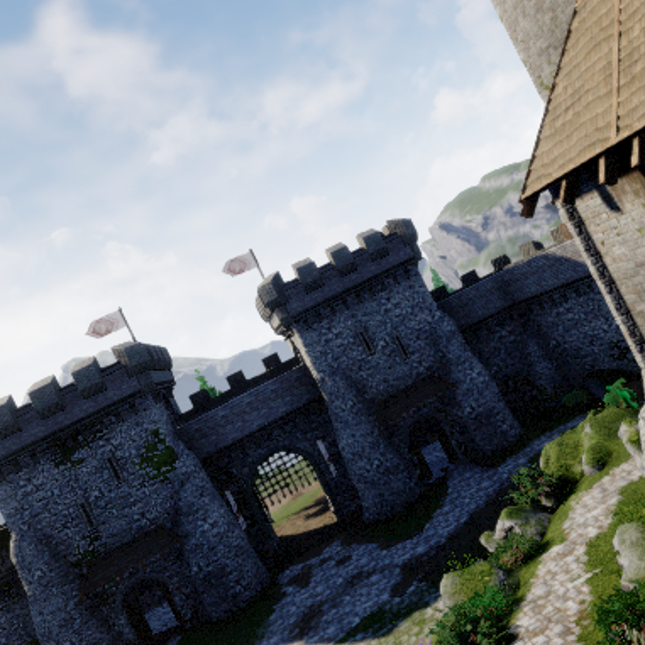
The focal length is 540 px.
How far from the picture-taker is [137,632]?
115 feet

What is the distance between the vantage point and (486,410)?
3717 cm

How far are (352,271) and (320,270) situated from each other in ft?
7.23

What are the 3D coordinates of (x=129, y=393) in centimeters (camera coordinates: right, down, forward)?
(-1162, 419, 3481)

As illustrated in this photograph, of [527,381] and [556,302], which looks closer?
[556,302]

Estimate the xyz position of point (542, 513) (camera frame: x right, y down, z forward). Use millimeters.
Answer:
(8985, 7654, 21855)

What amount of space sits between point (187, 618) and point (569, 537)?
2514cm

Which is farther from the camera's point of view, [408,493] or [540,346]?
[540,346]

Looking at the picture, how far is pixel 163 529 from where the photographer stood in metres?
34.6

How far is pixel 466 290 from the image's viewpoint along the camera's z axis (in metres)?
40.0

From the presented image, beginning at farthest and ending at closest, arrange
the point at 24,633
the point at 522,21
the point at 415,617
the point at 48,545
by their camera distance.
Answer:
the point at 24,633 → the point at 48,545 → the point at 415,617 → the point at 522,21

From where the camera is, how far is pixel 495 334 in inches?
1592

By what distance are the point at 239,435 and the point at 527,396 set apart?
21335mm

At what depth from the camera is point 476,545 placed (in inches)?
1043

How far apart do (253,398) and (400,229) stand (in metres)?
15.8

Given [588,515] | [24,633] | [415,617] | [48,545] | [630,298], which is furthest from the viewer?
[24,633]

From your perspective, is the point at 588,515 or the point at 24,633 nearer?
the point at 588,515

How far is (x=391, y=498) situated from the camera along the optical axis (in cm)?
3564

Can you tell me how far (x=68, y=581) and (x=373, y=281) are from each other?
25.5m

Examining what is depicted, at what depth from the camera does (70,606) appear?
33.5 meters

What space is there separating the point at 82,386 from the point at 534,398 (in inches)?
1220

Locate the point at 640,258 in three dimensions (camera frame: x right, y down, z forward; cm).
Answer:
(664, -135, 1065)

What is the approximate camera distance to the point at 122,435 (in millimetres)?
35114
